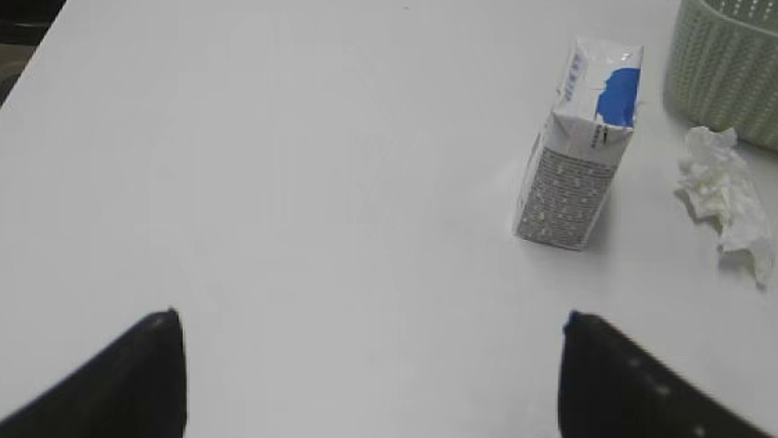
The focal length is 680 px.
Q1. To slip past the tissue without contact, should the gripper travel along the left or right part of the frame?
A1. left

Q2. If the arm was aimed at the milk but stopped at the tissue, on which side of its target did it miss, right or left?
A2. right

